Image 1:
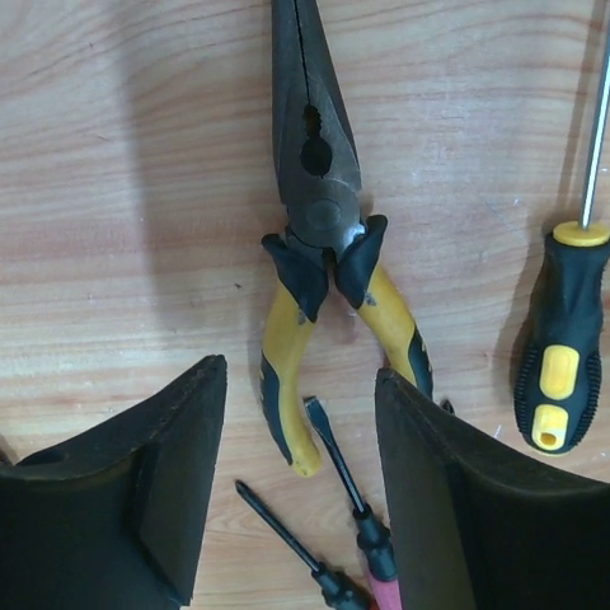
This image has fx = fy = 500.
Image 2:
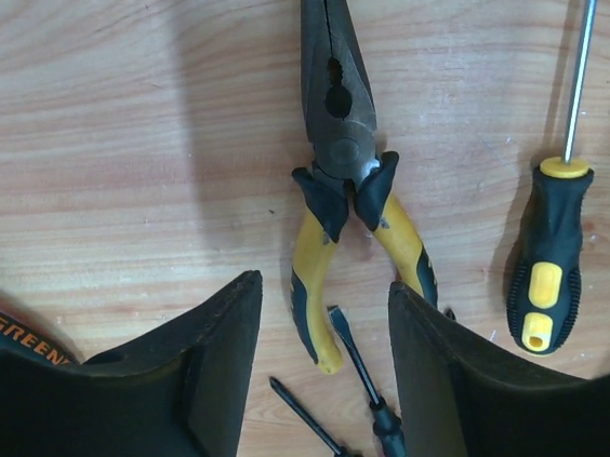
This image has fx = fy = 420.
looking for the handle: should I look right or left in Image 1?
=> Right.
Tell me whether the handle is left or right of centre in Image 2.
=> Right.
